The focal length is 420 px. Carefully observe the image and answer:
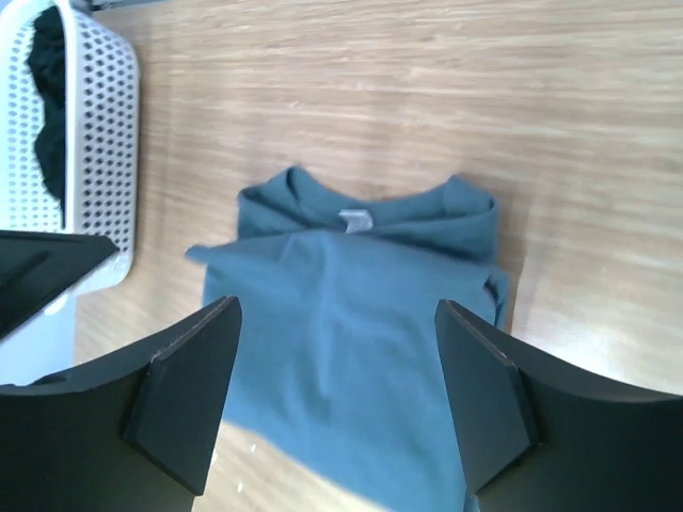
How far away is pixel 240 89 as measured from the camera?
39.5cm

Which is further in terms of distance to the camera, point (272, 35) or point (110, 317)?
point (110, 317)

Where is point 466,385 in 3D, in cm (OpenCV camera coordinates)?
(3.3, 3.4, 11.0)

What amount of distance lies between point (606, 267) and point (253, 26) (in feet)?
1.15

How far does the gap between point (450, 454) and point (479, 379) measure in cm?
19.5

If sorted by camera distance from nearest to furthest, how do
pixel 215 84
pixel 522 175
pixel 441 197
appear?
pixel 522 175, pixel 441 197, pixel 215 84

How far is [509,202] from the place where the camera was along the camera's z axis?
0.26 m

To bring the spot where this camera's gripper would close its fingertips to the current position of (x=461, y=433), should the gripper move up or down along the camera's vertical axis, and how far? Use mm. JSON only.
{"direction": "down", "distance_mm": 31}

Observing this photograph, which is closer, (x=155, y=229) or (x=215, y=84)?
(x=215, y=84)

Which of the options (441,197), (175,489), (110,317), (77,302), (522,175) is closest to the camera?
(175,489)

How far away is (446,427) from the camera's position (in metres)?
0.27

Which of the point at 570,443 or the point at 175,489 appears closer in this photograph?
the point at 570,443

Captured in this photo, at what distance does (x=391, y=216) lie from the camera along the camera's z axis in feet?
1.00

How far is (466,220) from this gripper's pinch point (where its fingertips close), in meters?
0.14

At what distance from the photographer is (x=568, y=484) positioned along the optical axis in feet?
0.21

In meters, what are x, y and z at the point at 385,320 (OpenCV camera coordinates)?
(0.029, 0.044, 0.282)

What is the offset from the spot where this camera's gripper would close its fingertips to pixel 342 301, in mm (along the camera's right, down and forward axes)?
(2, 15, 149)

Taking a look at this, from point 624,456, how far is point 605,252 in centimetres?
21.2

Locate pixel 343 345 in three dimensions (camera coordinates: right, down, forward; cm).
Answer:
(0.0, 6.6, 30.7)

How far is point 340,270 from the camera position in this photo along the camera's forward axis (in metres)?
0.29

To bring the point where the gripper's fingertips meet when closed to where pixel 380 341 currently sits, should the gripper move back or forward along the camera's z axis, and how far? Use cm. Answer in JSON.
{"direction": "forward", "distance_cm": 13.7}

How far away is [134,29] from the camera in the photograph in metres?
0.50

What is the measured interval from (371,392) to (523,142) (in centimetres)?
19.1

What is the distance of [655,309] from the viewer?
220 millimetres

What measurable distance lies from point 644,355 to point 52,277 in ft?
1.08

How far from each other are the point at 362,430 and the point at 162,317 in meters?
0.30

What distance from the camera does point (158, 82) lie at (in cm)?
47.2
